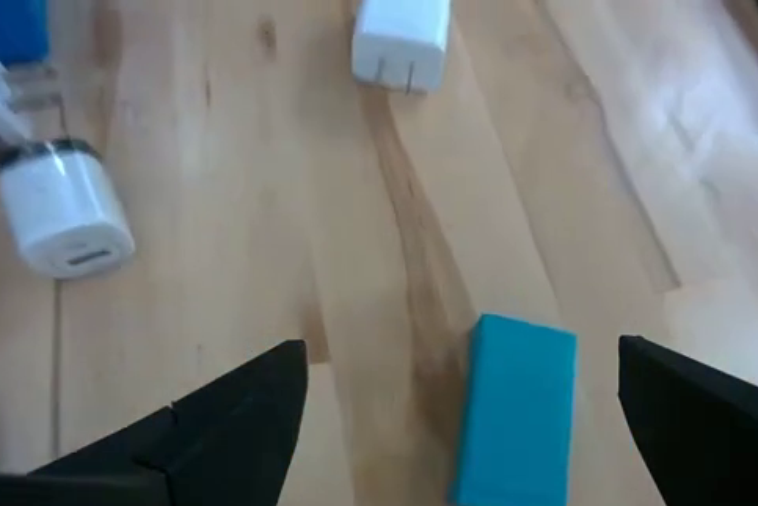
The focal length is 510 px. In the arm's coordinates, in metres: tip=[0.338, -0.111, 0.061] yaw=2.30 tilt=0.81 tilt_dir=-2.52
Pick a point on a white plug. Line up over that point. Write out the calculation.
White plug: pixel (399, 40)
Where the gripper would land: (431, 427)
Gap right in the picture ≈ -0.017 m
Gap up in the picture ≈ 0.147 m
Picture right, in the arm's axes = (cos(yaw), sin(yaw)) = (cos(2.30), sin(2.30)) = (-0.666, 0.746)
Picture up, in the arm's axes = (-sin(yaw), cos(yaw)) = (-0.746, -0.666)
Move = gap right × picture right + gap up × picture up = -0.017 × (-0.666, 0.746) + 0.147 × (-0.746, -0.666) = (-0.098, -0.111) m
New position = tip + move = (0.338, -0.111) + (-0.098, -0.111) = (0.240, -0.222) m
Distance to move = √((-0.098)² + (-0.111)²) = 0.148 m
Lined up already (within 0.02 m)? 0.148 ≥ 0.02, so no
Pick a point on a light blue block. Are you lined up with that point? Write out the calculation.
Light blue block: pixel (518, 415)
Where the gripper would land: (431, 427)
Gap right in the picture ≈ 0.027 m
Gap up in the picture ≈ 0.002 m
Picture right, in the arm's axes = (cos(yaw), sin(yaw)) = (cos(2.30), sin(2.30)) = (-0.666, 0.746)
Picture up, in the arm's axes = (-sin(yaw), cos(yaw)) = (-0.746, -0.666)
Move = gap right × picture right + gap up × picture up = 0.027 × (-0.666, 0.746) + 0.002 × (-0.746, -0.666) = (-0.019, 0.019) m
New position = tip + move = (0.338, -0.111) + (-0.019, 0.019) = (0.319, -0.092) m
Distance to move = √((-0.019)² + 0.019²) = 0.027 m
Lined up (within 0.02 m)? 0.027 ≥ 0.02, so no
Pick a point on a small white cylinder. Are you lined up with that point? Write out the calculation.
Small white cylinder: pixel (65, 212)
Where the gripper would land: (431, 427)
Gap right in the picture ≈ -0.120 m
Gap up in the picture ≈ 0.056 m
Picture right, in the arm's axes = (cos(yaw), sin(yaw)) = (cos(2.30), sin(2.30)) = (-0.666, 0.746)
Picture up, in the arm's axes = (-sin(yaw), cos(yaw)) = (-0.746, -0.666)
Move = gap right × picture right + gap up × picture up = -0.120 × (-0.666, 0.746) + 0.056 × (-0.746, -0.666) = (0.038, -0.127) m
New position = tip + move = (0.338, -0.111) + (0.038, -0.127) = (0.376, -0.238) m
Distance to move = √(0.038² + (-0.127)²) = 0.133 m
Lined up (within 0.02 m)? 0.133 ≥ 0.02, so no
